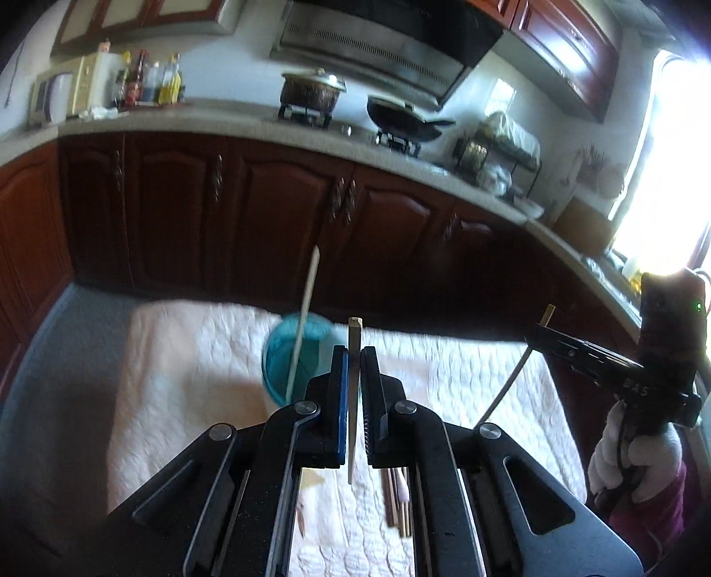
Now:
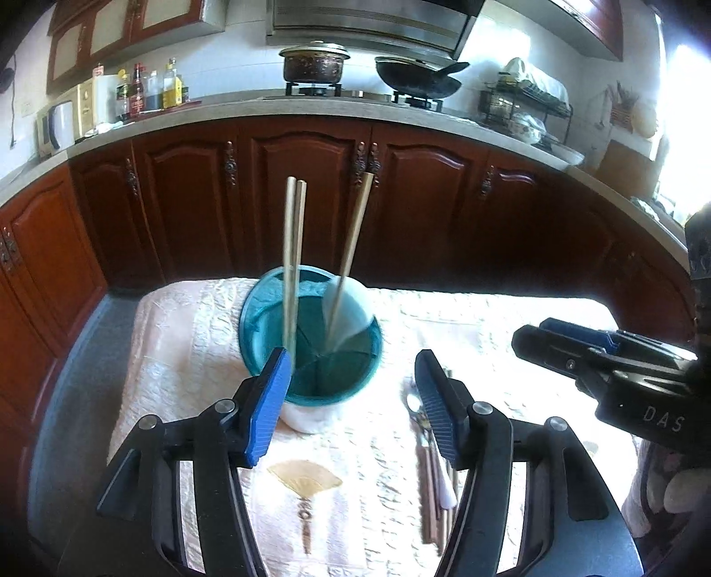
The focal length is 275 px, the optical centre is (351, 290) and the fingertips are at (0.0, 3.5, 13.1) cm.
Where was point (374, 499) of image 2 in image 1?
[349, 493]
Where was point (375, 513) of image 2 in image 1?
[351, 503]
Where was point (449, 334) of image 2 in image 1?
[405, 368]
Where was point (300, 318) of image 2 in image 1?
[302, 353]
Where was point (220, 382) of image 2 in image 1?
[222, 398]
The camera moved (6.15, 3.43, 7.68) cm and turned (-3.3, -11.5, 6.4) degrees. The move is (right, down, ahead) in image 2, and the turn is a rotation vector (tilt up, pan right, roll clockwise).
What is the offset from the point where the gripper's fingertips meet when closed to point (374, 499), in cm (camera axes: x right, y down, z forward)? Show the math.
Match in image 1: (349, 493)
Lens distortion: significant, but it mostly cancels in the depth
With the camera's turn undone = (349, 493) rotated by (3.3, 11.5, -6.4) degrees = (425, 470)
Shift in x = 425 - 374 = 51 px
Pixels from centre = 425 - 351 = 74 px
Depth = (focal length * move right - pixels from centre * move ahead) / shift = (275 * 6.15 - 74 * 7.68) / 51 = (1691.25 - 568.32) / 51 = 1122.93 / 51 = 22.0 cm
Right of the camera ≈ 2.3 cm
Down from the camera ≈ 21.4 cm
From the fingertips = (right, down, depth) - fingertips = (2.3, 21.4, 22.0) - (0.0, 3.5, 13.1) = (2.3, 17.9, 8.9) cm
Would closing now pinch that exact spot? no
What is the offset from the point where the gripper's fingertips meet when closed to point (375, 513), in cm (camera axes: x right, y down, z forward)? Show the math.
Match in image 1: (351, 503)
Lens distortion: significant, but it mostly cancels in the depth
With the camera's turn undone = (351, 503) rotated by (3.3, 11.5, -6.4) degrees = (429, 480)
Shift in x = 429 - 375 = 54 px
Pixels from centre = 429 - 351 = 78 px
Depth = (focal length * move right - pixels from centre * move ahead) / shift = (275 * 6.15 - 78 * 7.68) / 54 = (1691.25 - 599.04) / 54 = 1092.21 / 54 = 20.2 cm
Right of the camera ≈ 2.4 cm
Down from the camera ≈ 21.9 cm
From the fingertips = (right, down, depth) - fingertips = (2.4, 21.9, 20.2) - (0.0, 3.5, 13.1) = (2.4, 18.4, 7.1) cm
Would closing now pinch that exact spot? no
